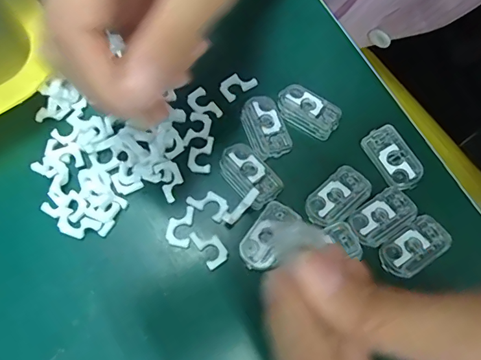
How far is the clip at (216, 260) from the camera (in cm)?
21.4
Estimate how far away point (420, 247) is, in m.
0.214
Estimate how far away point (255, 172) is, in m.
0.224
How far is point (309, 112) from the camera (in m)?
0.238
